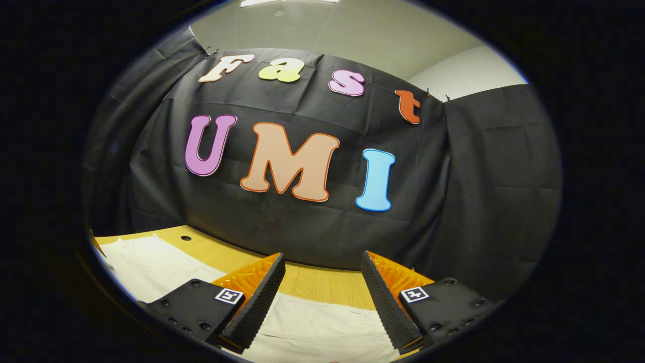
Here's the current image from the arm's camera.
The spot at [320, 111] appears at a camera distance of 63.2 centimeters.
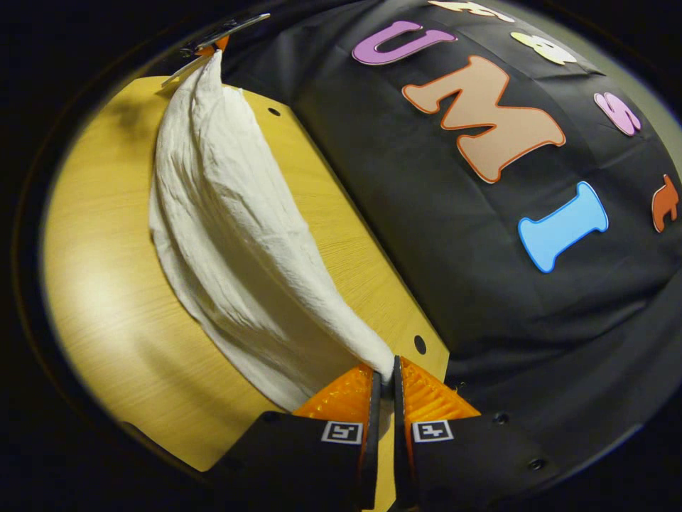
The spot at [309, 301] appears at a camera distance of 12.0 centimeters.
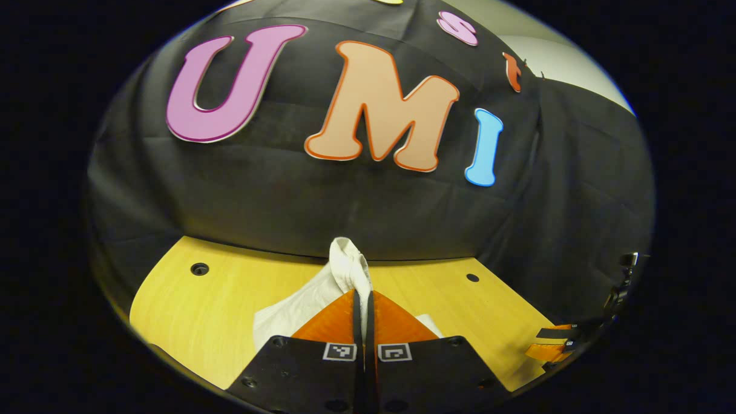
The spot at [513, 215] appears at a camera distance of 66.6 centimeters.
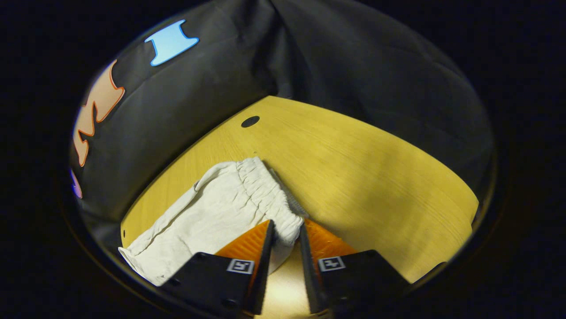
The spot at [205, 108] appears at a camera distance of 38.0 centimeters.
